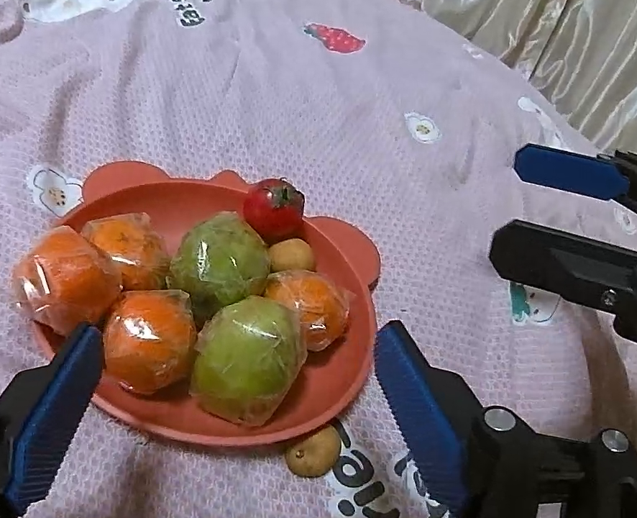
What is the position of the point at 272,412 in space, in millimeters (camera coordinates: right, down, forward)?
(-16, 59, 164)

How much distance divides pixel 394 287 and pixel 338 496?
0.359 ft

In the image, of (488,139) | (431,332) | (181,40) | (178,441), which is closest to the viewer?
(178,441)

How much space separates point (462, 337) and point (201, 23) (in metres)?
0.329

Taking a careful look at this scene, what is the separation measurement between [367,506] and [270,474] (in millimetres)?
45

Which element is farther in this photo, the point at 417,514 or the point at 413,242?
the point at 413,242

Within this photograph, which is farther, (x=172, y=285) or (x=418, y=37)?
(x=418, y=37)

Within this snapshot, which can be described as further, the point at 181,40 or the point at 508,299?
the point at 181,40

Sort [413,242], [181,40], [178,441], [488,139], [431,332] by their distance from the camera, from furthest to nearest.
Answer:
[488,139]
[181,40]
[413,242]
[431,332]
[178,441]

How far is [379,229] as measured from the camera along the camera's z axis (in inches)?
10.04

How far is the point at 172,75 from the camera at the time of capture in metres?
0.280

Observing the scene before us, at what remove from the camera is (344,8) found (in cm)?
46.5

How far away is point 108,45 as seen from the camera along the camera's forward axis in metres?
0.278

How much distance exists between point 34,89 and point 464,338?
29.7 cm

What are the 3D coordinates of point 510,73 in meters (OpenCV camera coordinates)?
(0.264, -0.233, 0.513)

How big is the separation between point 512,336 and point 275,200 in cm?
15.9

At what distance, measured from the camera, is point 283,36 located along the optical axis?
1.203 ft

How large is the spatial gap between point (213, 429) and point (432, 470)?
0.353 feet

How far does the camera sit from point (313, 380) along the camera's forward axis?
19.6 cm

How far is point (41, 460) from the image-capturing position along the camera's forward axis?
0.206 feet

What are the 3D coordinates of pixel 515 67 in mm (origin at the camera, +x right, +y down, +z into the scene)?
(741, -655, 1387)

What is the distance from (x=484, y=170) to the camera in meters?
0.335

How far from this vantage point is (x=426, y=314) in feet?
0.749
